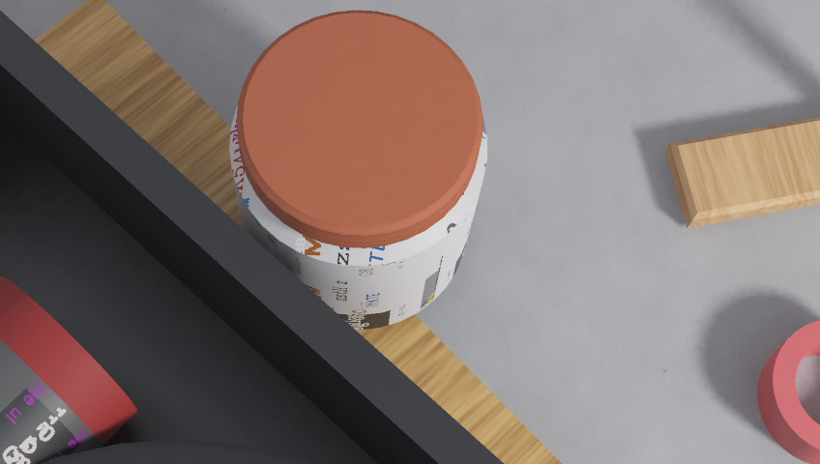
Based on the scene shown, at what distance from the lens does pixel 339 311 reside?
47.9 cm

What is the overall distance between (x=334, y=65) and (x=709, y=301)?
0.17 metres

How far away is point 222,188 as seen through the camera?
1.706 ft

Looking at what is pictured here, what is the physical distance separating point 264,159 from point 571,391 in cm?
14.6

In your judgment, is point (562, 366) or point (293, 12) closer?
point (562, 366)

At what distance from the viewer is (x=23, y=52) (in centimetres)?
45.2

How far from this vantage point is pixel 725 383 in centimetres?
50.6

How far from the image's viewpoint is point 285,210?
41.9 centimetres

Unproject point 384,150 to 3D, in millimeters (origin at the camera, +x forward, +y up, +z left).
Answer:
(425, 24, 7)

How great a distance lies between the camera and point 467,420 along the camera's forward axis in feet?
1.63

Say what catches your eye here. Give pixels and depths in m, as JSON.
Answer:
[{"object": "jar", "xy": [361, 161], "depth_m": 0.424}]

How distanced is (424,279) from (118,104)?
0.14 meters

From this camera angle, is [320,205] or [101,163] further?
[101,163]

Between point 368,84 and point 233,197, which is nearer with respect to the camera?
point 368,84

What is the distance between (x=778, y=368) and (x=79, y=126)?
9.48 inches

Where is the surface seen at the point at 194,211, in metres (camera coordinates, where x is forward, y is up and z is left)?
(0.437, 0.006, 0.064)

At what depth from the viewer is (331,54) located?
17.13 inches

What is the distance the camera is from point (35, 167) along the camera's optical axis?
51.6 cm
